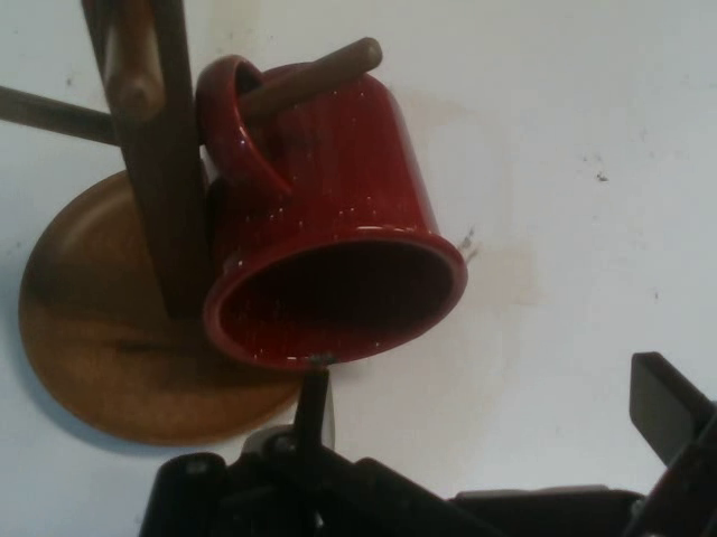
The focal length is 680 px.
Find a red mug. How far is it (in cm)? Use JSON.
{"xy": [337, 269], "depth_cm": 31.1}
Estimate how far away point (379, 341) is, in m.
0.289
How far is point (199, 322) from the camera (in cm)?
31.8
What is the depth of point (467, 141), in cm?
40.8
